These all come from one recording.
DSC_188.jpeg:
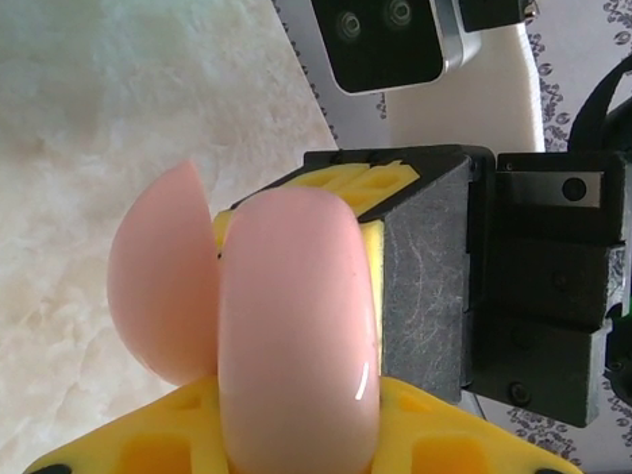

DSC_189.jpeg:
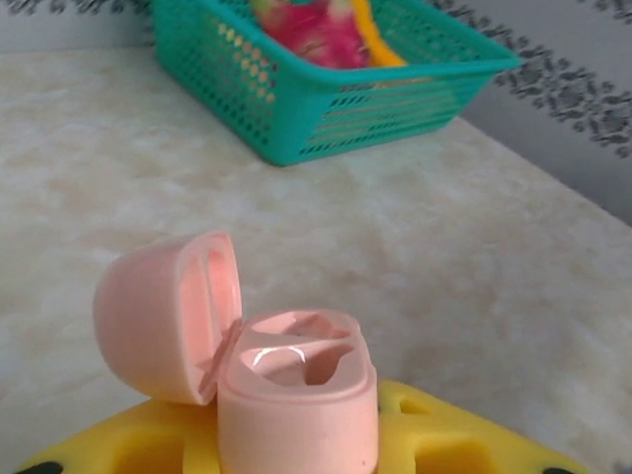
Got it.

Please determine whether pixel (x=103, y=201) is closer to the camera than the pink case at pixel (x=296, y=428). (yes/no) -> no
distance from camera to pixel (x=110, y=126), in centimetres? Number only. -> 40.8
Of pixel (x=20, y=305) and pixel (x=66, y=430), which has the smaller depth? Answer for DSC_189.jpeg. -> pixel (x=66, y=430)
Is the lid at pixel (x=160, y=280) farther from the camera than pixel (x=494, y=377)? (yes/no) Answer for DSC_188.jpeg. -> no
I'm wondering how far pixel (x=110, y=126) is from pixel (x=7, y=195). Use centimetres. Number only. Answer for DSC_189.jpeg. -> 11.3
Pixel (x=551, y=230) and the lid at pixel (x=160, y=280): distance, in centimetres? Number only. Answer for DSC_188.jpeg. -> 10.4
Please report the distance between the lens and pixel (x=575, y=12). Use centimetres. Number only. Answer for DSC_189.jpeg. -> 64.1
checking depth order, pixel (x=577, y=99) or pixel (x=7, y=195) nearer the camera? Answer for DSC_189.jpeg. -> pixel (x=7, y=195)
